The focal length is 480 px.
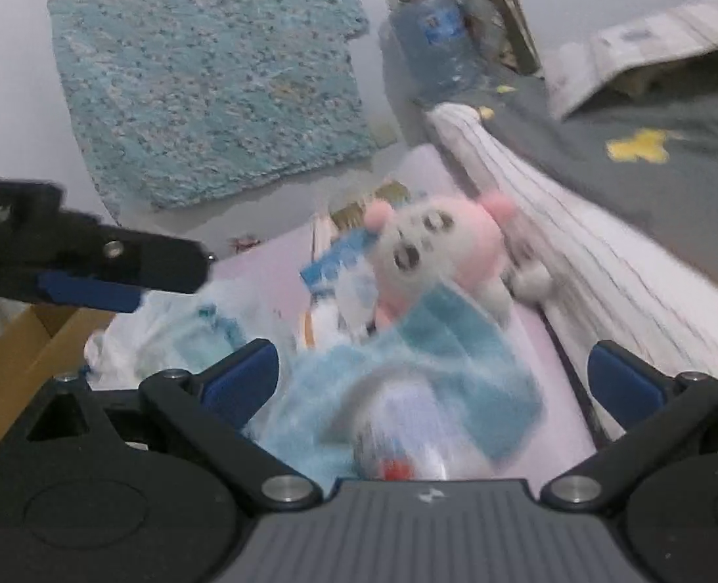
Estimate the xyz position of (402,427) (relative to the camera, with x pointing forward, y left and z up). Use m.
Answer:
(0.220, -0.018, -0.062)

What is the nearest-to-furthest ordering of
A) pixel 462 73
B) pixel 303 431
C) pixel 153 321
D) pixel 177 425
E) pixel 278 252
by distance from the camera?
1. pixel 177 425
2. pixel 303 431
3. pixel 153 321
4. pixel 278 252
5. pixel 462 73

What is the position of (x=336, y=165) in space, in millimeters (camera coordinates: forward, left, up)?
(1946, 95, 502)

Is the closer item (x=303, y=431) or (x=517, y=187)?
(x=303, y=431)

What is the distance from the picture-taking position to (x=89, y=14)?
1.698 meters

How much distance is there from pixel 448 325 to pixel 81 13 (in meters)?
2.259

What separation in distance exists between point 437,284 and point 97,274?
23.6 centimetres

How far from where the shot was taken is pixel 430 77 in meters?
1.653

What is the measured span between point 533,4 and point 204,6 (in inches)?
53.04

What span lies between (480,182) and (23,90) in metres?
2.235

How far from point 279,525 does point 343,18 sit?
6.501 feet

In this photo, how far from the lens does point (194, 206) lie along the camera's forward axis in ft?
6.429

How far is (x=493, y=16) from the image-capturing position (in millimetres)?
1667

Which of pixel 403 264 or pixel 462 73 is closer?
pixel 403 264

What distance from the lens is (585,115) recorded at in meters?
0.532

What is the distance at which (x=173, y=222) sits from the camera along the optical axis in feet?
6.480

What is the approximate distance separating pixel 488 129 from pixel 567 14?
1631mm

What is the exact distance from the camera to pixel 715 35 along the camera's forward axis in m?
0.450

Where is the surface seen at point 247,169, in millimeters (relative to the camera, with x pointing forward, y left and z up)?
(1922, 453, 480)

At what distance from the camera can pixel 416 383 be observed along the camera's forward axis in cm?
24.6

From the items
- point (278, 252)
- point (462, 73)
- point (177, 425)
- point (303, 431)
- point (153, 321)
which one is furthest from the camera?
point (462, 73)

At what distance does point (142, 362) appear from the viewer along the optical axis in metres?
0.359
